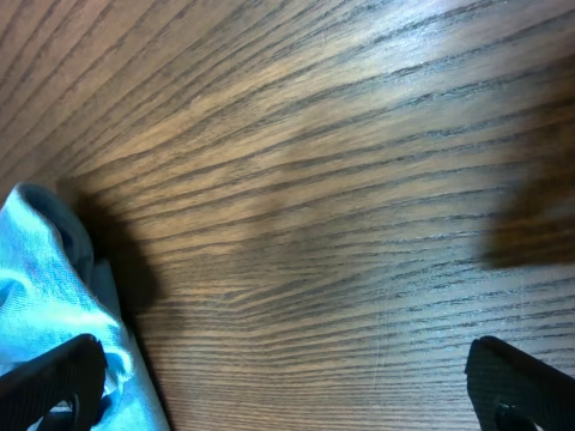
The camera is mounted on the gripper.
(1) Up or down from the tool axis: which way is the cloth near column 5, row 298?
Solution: down
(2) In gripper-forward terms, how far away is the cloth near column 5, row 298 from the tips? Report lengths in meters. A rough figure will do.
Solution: 0.07 m
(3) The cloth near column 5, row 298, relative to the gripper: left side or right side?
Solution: left
